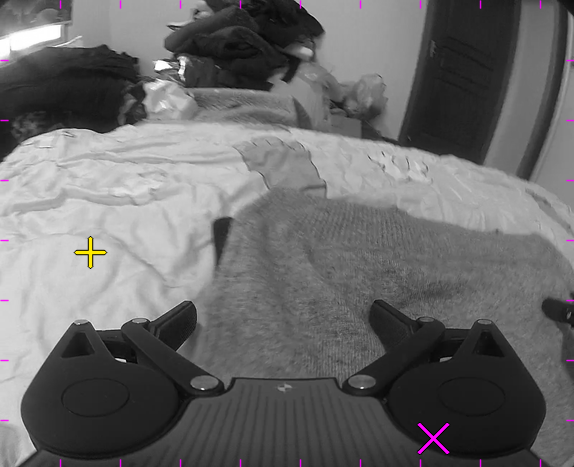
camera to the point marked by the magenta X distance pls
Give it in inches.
1.4

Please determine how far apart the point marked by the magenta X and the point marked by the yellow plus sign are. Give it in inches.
8.9

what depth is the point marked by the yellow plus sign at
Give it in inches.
6.7

